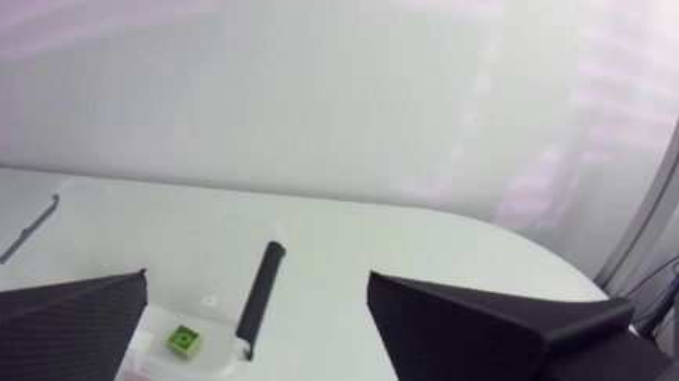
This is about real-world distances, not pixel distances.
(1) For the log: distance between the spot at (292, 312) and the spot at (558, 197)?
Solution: From the spot at (292, 312) to the spot at (558, 197) it is 682mm.
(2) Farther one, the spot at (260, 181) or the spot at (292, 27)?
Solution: Between the spot at (260, 181) and the spot at (292, 27), the one lying at greater depth is the spot at (260, 181).
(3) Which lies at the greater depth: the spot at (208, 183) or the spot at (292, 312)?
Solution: Of the spot at (208, 183) and the spot at (292, 312), the one farther from the camera is the spot at (208, 183).
